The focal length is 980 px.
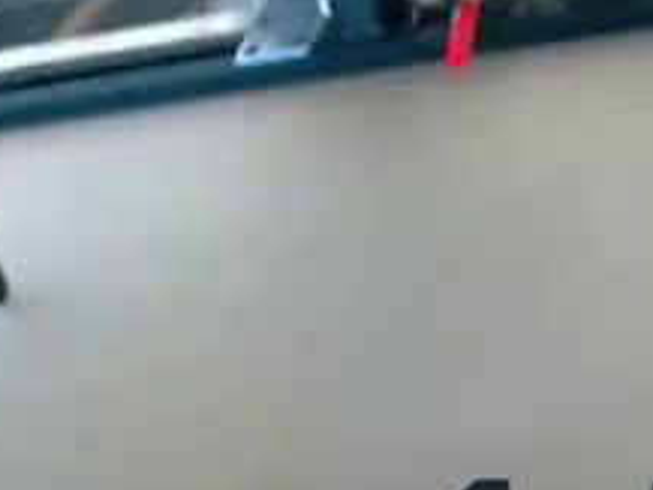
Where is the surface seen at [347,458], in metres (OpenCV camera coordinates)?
(0.008, 0.080, 0.364)

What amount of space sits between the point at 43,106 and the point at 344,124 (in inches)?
8.56

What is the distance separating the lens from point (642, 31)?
2.070 feet

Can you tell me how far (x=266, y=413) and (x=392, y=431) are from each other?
0.185ft

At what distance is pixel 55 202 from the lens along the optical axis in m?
0.607

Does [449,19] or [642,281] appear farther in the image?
[449,19]

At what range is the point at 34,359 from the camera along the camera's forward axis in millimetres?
472

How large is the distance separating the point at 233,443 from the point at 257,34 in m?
0.387

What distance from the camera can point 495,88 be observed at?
2.007 feet

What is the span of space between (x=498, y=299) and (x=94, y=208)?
0.268m

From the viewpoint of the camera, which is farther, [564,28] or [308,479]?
[564,28]

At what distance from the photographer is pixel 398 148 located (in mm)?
572

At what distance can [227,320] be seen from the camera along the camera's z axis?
0.461m

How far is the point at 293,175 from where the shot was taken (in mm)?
569

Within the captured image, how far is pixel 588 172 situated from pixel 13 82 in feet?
1.443

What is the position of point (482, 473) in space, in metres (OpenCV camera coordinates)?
(0.056, 0.082, 0.339)

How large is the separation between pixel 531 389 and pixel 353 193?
0.635 feet

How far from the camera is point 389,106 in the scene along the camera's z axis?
2.058 feet

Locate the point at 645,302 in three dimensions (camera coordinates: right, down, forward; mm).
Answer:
(133, 23, 393)

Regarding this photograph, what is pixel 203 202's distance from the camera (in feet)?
1.849

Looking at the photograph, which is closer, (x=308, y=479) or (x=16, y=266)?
(x=308, y=479)
